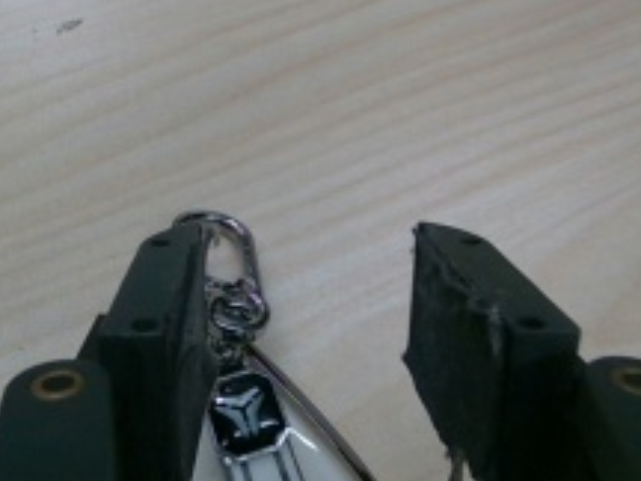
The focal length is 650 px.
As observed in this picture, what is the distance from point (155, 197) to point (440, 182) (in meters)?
0.08

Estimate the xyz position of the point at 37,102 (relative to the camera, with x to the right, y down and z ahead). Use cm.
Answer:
(-8.5, -4.1, 18.5)

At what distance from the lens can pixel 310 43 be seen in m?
0.20

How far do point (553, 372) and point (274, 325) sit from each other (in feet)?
0.32

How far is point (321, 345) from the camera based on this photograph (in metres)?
0.16

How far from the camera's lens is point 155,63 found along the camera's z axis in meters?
0.20

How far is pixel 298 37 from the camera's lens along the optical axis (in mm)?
204

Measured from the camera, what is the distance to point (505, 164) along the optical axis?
192 mm

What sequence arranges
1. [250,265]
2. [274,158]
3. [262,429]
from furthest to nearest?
[274,158] → [250,265] → [262,429]

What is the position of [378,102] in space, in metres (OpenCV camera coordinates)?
(0.017, -0.042, 0.197)

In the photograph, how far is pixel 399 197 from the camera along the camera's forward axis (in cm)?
18.4

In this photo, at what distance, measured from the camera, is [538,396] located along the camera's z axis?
0.08 metres

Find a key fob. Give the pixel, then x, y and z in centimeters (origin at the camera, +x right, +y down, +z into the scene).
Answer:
(256, 446), at (-1.2, 3.8, 11.9)

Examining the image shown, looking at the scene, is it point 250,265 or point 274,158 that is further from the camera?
point 274,158

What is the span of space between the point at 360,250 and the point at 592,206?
68 millimetres

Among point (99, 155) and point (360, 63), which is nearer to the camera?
point (99, 155)

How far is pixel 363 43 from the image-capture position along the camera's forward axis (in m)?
0.21

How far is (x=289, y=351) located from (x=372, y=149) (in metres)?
0.07
